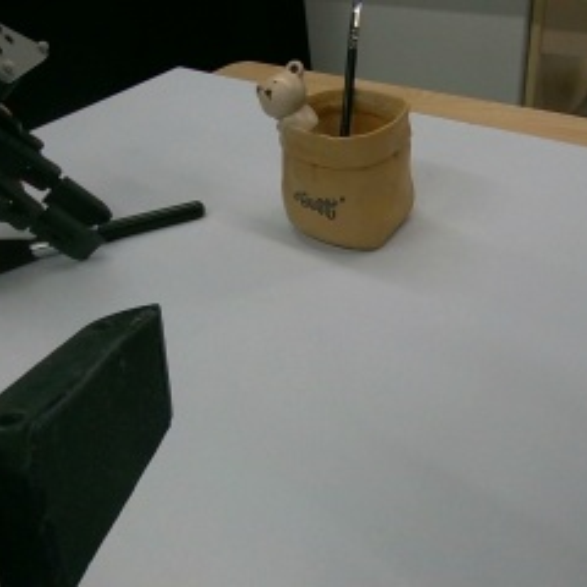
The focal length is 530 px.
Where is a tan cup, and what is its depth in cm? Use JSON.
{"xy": [343, 184], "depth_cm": 30.1}
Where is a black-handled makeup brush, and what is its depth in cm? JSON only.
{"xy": [145, 221], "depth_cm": 37.4}
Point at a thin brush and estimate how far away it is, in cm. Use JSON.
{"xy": [350, 79], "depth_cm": 32.9}
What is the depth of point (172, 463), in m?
0.232
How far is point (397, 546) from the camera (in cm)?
19.5
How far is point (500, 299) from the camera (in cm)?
28.8
